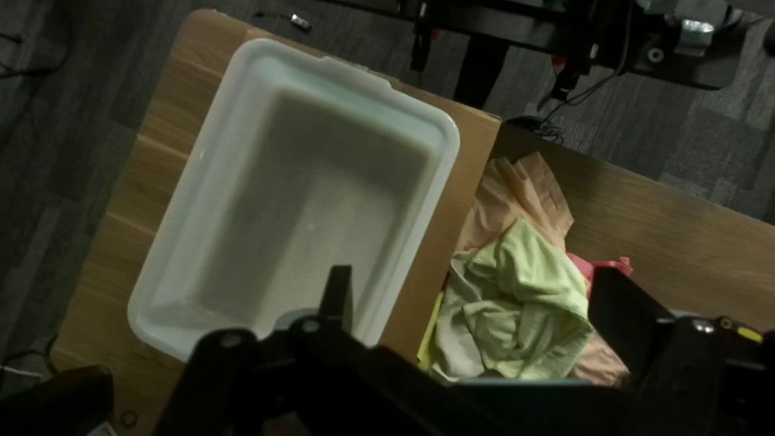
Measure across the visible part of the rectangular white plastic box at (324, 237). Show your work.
Actual size ≈ 27.3 cm
Opposite edges: (181, 176), (407, 273)
Size in the image = √((407 − 181)² + (273 − 176)²) = 246 px
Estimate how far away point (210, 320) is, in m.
0.561
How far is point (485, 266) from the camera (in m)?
0.757
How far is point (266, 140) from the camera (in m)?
0.576
